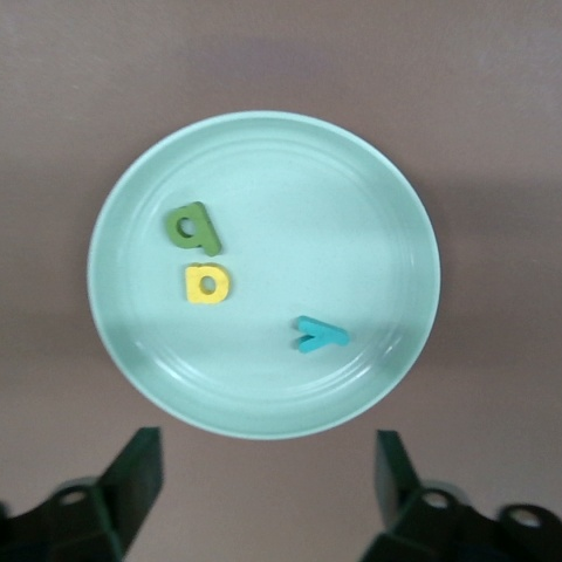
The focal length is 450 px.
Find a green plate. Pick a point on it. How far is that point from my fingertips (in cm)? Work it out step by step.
Where the fingertips would meet: pixel (271, 447), depth ~ 16.4 cm
Green plate: pixel (326, 233), depth ~ 26.6 cm
Ahead = object depth - fingertip depth = 26.6 - 16.4 = 10.2 cm
Right of the fingertips ~ 2.5 cm
Down from the fingertips ~ -8.9 cm
Straight-line distance = sqrt(ahead**2 + right**2 + down**2) = sqrt(10.2**2 + 2.5**2 + (-8.9)**2) = 13.8 cm
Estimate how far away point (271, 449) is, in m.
0.325
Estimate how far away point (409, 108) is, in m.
0.250
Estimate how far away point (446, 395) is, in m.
0.314
